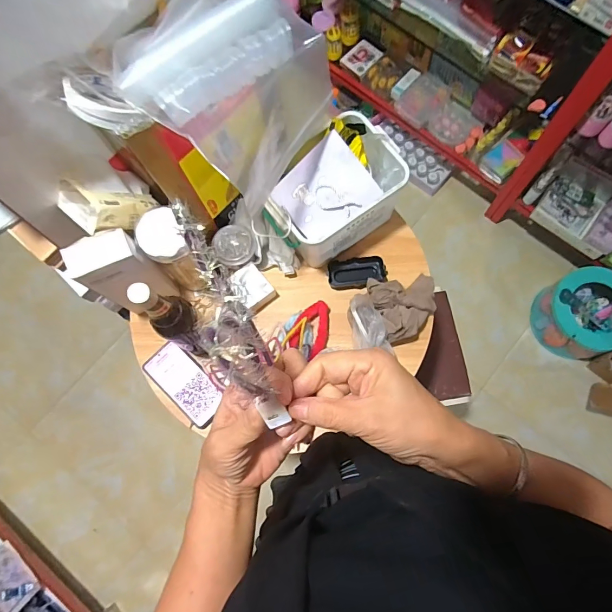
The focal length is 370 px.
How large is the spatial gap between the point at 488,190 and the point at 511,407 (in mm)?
801

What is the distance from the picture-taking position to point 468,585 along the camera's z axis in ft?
0.59

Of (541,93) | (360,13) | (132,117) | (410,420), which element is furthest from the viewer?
(360,13)

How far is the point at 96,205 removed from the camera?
570 millimetres

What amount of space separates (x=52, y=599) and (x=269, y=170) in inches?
53.08

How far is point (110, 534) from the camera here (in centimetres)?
123.9

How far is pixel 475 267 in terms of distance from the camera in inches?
55.01

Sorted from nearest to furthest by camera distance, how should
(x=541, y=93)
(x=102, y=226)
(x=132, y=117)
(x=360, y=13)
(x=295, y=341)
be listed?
1. (x=132, y=117)
2. (x=102, y=226)
3. (x=295, y=341)
4. (x=541, y=93)
5. (x=360, y=13)

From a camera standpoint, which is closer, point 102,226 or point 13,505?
point 102,226

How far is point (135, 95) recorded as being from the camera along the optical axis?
1.624ft

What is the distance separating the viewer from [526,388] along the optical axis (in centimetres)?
123.0

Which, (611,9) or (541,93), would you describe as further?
(541,93)

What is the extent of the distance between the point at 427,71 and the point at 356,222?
3.639 ft

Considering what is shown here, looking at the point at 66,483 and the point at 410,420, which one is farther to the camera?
the point at 66,483

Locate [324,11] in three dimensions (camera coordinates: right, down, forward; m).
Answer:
(0.085, -1.070, 1.513)

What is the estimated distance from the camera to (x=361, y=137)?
0.67 metres

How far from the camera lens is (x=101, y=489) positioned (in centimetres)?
126.3

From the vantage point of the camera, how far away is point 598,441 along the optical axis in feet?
3.90

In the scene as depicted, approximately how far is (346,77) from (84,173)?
49.18 inches

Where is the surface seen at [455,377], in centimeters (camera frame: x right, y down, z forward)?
(39.1, 19.2, 90.8)

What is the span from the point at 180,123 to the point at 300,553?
48.7cm

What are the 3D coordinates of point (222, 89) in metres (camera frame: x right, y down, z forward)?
(-0.097, -0.260, 0.501)

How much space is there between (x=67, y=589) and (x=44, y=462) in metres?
0.41
